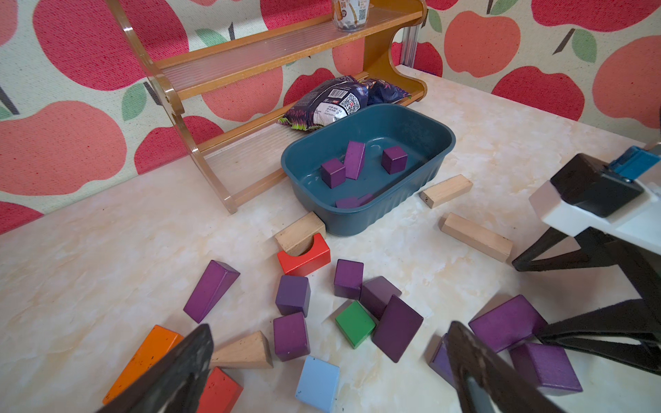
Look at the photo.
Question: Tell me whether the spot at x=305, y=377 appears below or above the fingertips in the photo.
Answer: The spot at x=305, y=377 appears below the fingertips in the photo.

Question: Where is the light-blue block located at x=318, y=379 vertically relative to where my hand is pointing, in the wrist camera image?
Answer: You need 4.7 inches down.

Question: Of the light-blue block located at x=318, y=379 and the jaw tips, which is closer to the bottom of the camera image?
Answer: The light-blue block located at x=318, y=379 is nearer the bottom of the camera image than the jaw tips.

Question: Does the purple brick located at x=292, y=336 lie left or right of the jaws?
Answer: Left, I think.

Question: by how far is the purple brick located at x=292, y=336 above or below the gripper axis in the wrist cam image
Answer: Just 4.4 inches down.

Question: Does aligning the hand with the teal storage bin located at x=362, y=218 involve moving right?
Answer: yes

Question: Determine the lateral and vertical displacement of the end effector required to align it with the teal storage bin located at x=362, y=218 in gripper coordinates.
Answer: You'd move 1.7 inches right and 2.1 inches down.

